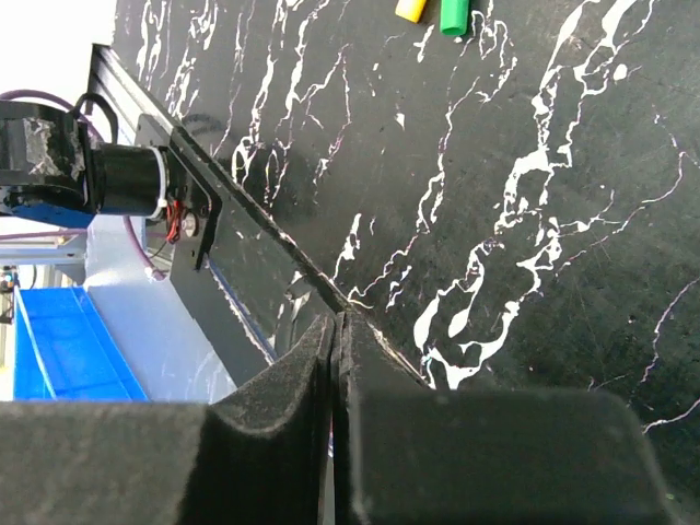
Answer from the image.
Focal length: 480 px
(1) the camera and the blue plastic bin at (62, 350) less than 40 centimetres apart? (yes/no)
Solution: no
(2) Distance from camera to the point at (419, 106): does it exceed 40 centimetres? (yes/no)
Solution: no
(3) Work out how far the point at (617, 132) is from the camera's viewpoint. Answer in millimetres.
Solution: 153 millimetres
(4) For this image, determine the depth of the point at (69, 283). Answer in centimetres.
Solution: 78.0 centimetres
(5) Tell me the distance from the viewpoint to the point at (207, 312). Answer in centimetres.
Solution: 39.2 centimetres
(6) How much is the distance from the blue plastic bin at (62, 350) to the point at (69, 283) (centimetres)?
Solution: 25.5 centimetres
